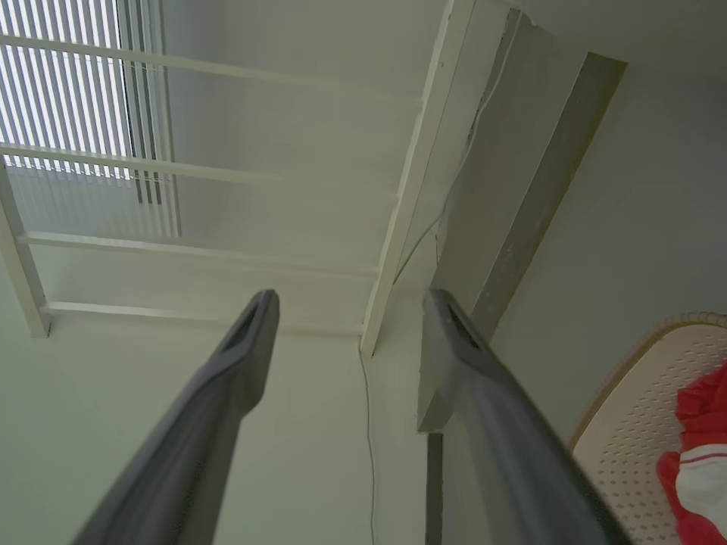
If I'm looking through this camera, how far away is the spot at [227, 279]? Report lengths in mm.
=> ~990 mm
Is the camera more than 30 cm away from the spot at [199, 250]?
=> yes
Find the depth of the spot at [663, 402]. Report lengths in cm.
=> ~40.0 cm
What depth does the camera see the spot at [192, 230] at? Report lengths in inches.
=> ~38.6 in
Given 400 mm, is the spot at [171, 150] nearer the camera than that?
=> no
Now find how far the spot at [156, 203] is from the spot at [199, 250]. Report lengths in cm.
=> ~20.7 cm
